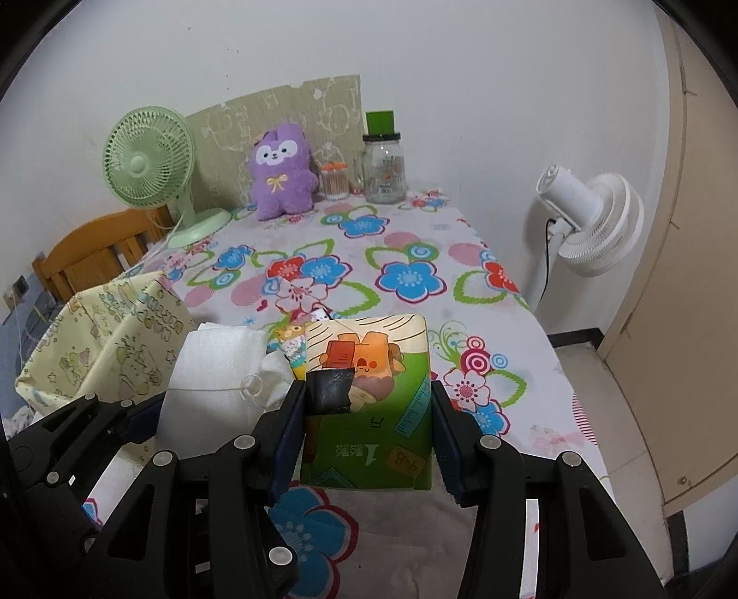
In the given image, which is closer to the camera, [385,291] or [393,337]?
[393,337]

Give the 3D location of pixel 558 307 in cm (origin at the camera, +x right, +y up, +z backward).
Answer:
(76.2, 3.3, -94.2)

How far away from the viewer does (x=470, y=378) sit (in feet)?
0.729

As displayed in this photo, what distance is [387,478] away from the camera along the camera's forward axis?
0.312 ft

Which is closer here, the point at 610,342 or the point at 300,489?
the point at 300,489

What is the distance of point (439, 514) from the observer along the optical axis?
144 mm

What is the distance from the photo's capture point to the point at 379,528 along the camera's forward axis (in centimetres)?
14.1

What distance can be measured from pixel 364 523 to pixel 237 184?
2.420 ft

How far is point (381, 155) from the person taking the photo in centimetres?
47.1

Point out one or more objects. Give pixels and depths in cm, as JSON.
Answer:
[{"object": "green tissue pack", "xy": [369, 406], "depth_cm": 10.4}]

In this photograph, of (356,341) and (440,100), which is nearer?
(356,341)

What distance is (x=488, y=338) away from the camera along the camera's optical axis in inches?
9.89

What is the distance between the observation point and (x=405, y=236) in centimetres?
41.9

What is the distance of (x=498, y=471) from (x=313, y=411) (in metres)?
0.072

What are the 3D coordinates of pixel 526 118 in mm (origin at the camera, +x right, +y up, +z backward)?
(406, 500, -504)

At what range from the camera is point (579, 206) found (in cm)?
47.7

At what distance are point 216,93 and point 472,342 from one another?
743 mm

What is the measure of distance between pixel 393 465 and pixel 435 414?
0.083ft
